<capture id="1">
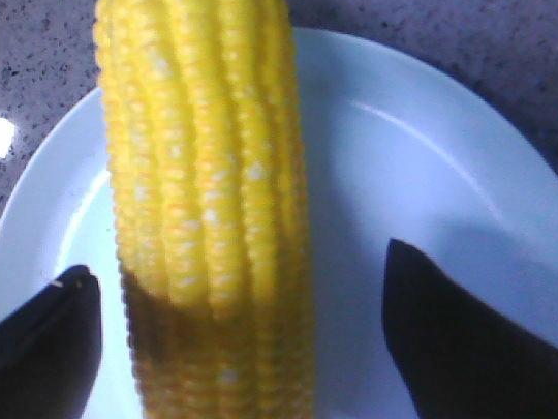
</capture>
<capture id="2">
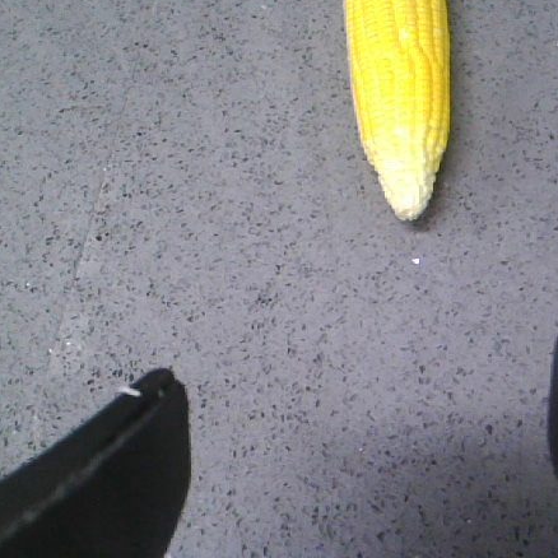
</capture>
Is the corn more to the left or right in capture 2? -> right
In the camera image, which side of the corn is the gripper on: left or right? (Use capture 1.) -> right
